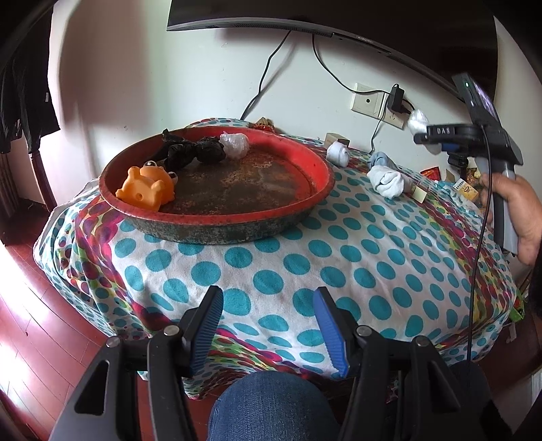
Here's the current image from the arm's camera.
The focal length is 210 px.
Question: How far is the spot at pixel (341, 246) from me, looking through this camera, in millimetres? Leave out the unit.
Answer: 214

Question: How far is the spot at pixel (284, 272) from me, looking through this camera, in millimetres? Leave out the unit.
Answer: 177

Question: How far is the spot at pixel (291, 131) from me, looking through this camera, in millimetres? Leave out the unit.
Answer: 549

